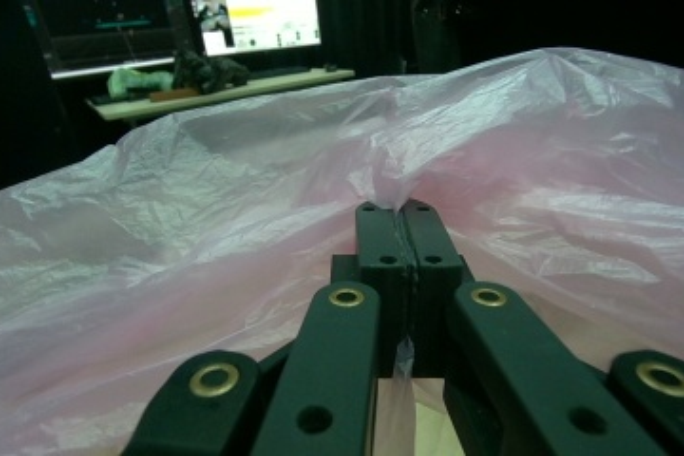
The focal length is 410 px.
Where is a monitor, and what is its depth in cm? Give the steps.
Position in the image: (236, 25)
Opposite edges: (192, 28), (318, 28)
Size in pixels = 318 - 192 = 126 px
True size ≈ 61.0 cm
Depth = focal length × true size / size in pixels = 410 × 61.0 / 126 = 198.5 cm
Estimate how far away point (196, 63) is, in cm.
144.1
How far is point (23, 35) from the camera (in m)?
1.227
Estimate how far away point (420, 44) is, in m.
1.530
